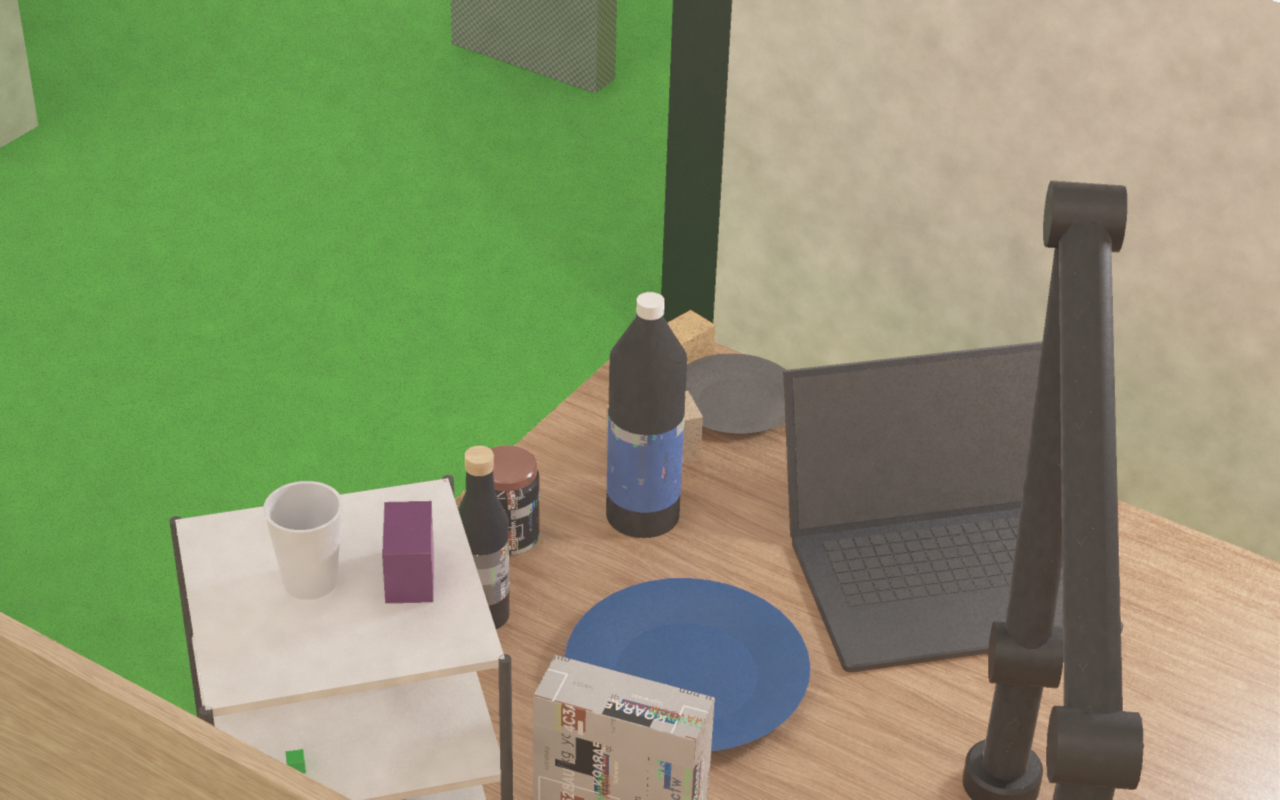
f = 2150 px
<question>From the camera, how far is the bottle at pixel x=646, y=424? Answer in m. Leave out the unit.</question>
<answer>2.43</answer>
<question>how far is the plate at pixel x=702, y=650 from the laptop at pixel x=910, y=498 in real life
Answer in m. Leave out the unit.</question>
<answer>0.34</answer>
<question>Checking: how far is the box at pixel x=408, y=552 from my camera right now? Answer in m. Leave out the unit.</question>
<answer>1.95</answer>
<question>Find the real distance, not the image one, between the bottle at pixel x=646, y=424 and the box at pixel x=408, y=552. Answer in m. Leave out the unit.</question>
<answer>0.54</answer>
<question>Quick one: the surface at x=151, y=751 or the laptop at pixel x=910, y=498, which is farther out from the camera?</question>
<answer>laptop at pixel x=910, y=498</answer>
